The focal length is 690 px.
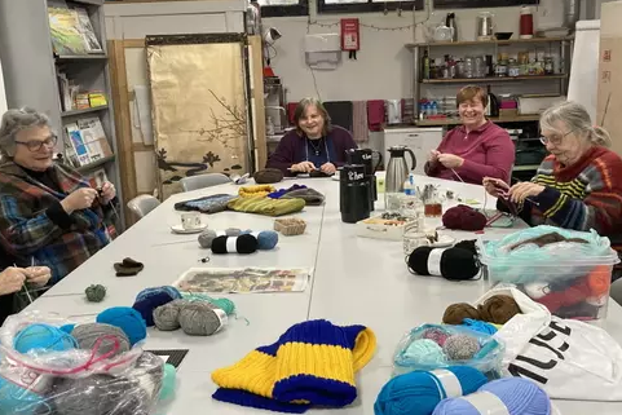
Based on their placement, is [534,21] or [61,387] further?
[534,21]

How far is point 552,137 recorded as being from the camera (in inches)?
114

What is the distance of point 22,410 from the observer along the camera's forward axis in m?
1.22

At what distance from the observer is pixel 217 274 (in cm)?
231

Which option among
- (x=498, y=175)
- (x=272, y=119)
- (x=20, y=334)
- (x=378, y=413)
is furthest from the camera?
(x=272, y=119)

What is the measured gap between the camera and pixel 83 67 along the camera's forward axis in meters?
5.52

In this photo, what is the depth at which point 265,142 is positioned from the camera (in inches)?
230

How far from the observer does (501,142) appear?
424 centimetres

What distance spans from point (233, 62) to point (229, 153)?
727mm

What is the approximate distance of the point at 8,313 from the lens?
2493mm

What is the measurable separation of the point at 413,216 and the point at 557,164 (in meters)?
0.74

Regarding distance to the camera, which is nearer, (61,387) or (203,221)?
(61,387)

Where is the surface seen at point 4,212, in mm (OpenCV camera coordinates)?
(-1267, 22, 2859)

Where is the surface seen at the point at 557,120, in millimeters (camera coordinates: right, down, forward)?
(1018, -356, 2863)

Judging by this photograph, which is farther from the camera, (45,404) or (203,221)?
(203,221)

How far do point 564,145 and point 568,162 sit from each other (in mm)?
91

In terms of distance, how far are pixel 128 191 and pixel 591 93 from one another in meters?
4.26

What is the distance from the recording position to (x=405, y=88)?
731cm

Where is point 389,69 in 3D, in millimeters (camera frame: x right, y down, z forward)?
(823, -1441, 7258)

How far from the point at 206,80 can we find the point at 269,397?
4.50 m

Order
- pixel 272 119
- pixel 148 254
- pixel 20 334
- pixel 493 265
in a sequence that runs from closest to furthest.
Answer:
pixel 20 334
pixel 493 265
pixel 148 254
pixel 272 119

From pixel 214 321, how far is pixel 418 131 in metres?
5.35

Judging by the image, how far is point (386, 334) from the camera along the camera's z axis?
1.73 meters
